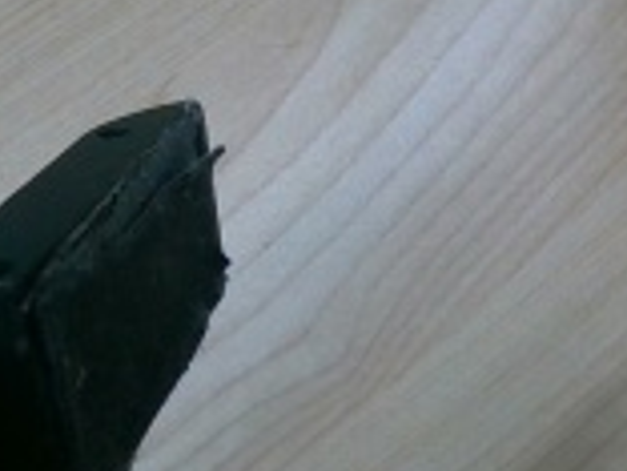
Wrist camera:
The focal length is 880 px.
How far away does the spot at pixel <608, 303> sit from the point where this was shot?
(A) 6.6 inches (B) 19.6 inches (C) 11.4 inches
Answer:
A
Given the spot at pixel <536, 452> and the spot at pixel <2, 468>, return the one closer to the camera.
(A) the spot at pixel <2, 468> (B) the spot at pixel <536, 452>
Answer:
A
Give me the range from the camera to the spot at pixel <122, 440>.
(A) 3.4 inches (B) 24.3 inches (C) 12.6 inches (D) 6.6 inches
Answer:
A
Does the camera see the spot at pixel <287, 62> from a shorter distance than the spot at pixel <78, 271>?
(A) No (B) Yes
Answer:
A
